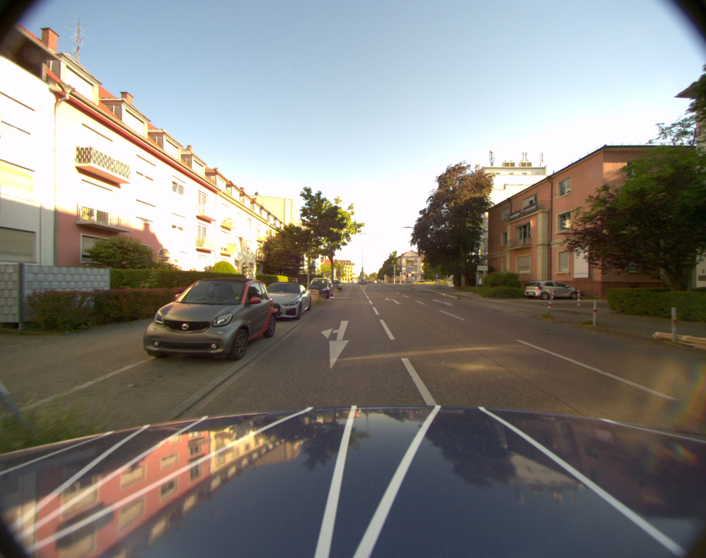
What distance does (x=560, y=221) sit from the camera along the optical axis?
22.9 meters

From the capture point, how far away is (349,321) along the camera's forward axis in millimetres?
9813

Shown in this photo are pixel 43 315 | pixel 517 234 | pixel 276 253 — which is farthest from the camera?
pixel 276 253

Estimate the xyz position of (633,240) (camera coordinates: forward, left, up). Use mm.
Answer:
(8680, -9769, 1430)

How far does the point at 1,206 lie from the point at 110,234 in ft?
14.9

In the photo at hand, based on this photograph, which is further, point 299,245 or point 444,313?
point 299,245

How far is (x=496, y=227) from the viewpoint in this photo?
108 feet

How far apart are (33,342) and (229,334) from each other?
5.54 metres

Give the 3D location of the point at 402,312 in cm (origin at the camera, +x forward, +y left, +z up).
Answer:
(1227, -238, -150)

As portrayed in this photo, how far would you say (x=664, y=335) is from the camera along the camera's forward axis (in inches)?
302

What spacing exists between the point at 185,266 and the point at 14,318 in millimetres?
16542

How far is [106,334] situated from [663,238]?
750 inches

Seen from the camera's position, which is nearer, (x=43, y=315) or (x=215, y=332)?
(x=215, y=332)

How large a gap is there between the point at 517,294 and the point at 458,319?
14258 millimetres

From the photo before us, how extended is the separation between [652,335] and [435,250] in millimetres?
25774

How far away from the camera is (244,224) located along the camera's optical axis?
31.8m

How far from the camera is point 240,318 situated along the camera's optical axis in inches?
195

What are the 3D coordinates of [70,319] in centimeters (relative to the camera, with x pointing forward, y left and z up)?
(614, 704, -93)

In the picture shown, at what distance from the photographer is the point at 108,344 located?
5.92 meters

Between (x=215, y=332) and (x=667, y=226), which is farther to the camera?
(x=667, y=226)

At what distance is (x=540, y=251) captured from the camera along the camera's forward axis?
78.9ft

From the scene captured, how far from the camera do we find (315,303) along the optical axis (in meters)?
14.7

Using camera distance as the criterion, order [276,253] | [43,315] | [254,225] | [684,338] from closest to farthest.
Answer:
[43,315]
[684,338]
[254,225]
[276,253]
